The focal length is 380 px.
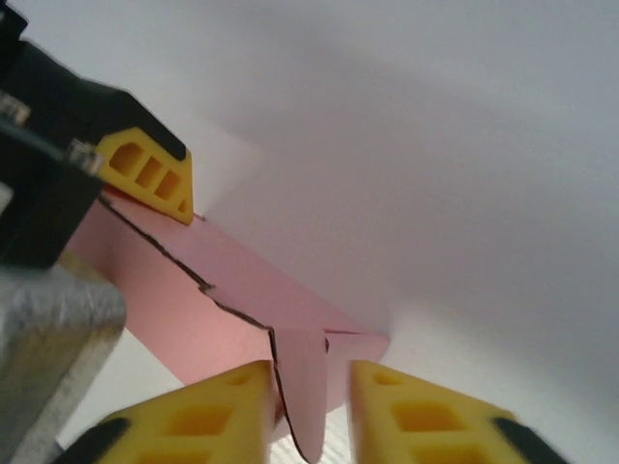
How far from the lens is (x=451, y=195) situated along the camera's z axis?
20.6 cm

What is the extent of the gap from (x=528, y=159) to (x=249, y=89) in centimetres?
19.2

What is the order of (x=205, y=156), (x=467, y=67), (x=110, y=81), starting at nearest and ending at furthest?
(x=467, y=67) < (x=205, y=156) < (x=110, y=81)

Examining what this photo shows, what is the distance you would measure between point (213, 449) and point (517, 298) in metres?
0.171

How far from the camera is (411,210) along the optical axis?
213 mm

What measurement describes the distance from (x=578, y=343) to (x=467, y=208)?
0.080m

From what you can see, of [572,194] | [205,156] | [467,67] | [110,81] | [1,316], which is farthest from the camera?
[110,81]

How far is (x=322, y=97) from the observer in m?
0.254

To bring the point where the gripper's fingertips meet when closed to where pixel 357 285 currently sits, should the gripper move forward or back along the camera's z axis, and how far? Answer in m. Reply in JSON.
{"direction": "forward", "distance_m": 0.119}

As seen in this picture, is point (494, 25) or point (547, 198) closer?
point (547, 198)

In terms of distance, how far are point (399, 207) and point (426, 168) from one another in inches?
1.05

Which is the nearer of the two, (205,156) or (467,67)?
(467,67)

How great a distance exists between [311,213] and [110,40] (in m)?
0.289

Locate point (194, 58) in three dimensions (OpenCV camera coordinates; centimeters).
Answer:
(-9.6, -14.3, 31.0)

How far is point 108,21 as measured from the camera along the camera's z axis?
1.213ft

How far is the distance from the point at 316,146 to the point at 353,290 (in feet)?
0.316

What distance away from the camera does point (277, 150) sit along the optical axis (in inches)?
10.09

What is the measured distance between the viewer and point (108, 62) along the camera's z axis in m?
0.353

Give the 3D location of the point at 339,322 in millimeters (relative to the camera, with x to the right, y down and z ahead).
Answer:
(14, 45, 185)

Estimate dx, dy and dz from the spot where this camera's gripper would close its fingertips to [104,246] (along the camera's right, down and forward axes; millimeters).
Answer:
(-72, -31, 35)

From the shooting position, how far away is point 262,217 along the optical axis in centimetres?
24.7

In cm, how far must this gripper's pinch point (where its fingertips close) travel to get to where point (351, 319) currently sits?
11.4

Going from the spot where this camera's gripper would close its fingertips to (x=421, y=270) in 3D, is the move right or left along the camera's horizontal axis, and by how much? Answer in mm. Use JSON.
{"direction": "right", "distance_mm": 58}

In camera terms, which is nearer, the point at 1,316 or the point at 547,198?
the point at 1,316

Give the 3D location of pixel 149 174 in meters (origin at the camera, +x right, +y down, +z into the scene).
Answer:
(-0.058, -0.021, 0.136)

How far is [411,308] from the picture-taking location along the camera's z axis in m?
0.199

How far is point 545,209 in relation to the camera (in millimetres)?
188
